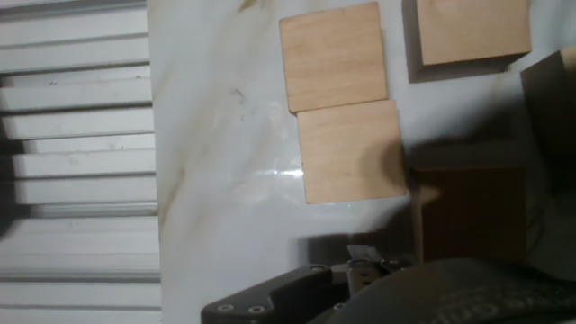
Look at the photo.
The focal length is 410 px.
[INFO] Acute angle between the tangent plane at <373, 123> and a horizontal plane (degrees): 2
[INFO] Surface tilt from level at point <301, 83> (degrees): 2
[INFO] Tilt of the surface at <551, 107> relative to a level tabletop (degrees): 89
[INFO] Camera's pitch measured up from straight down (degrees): 9
